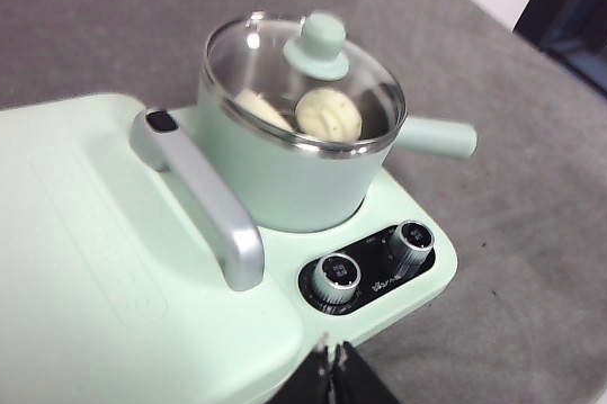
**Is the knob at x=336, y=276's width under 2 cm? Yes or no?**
no

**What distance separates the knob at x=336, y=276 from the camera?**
The depth of the knob at x=336, y=276 is 36.4 cm.

